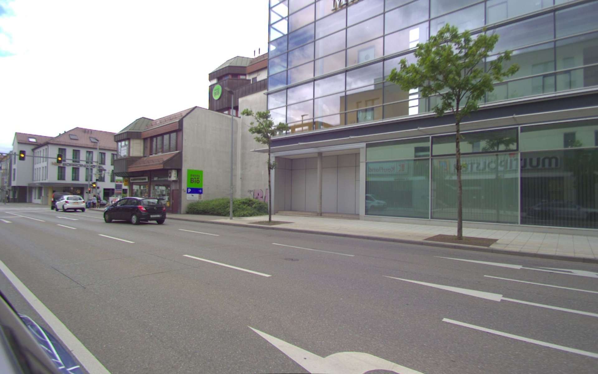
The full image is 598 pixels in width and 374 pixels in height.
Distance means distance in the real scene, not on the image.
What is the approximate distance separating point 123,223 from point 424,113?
16.5 meters

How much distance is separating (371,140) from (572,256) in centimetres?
1119

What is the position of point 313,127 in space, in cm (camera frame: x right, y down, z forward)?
(138, -421, 2295)

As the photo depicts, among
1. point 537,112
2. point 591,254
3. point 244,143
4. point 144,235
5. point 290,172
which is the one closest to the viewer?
point 591,254

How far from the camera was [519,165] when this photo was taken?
12.9m

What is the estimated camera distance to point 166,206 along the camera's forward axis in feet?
54.5

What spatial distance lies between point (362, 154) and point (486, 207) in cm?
798

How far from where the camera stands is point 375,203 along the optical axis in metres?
17.3

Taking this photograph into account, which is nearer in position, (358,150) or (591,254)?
(591,254)

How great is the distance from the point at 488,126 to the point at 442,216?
14.4ft

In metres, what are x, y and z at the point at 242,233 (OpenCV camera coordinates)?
(-2.04, 1.82, 12.19)

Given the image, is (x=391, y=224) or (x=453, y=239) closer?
(x=453, y=239)

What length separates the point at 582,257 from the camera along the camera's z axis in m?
7.66

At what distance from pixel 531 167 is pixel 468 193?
2.53 meters

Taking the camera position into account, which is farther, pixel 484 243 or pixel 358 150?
pixel 358 150

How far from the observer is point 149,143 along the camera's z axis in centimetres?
2929

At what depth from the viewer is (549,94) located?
1240 cm

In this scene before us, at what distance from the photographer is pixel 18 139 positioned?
61.1 m

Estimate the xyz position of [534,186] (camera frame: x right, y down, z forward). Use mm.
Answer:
(9744, 21, 12625)

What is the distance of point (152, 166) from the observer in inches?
1049

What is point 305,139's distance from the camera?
20.7m

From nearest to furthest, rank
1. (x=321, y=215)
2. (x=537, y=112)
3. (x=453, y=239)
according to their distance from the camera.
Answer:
(x=453, y=239), (x=537, y=112), (x=321, y=215)

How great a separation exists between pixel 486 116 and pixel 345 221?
7.62 metres
